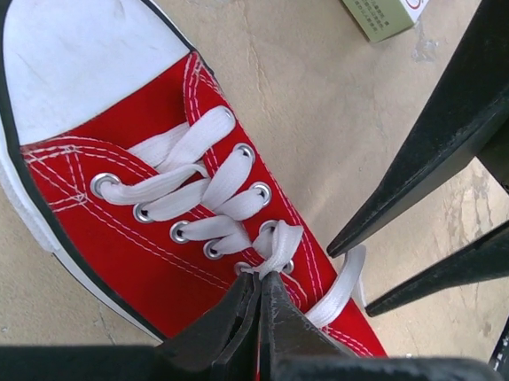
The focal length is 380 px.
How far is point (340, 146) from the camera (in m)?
0.238
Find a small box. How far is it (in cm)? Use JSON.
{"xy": [381, 27], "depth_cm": 23.6}
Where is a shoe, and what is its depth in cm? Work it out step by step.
Location: (146, 195)
Edge pixels: (70, 271), (241, 127)
Apparent size = √((241 - 70)² + (271 - 127)²) = 224 px
True size ≈ 8.1 cm
Depth = focal length · true size / apparent size = 380 · 8.1 / 224 = 13.7 cm
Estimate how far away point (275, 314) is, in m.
0.097
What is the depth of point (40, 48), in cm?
11.3
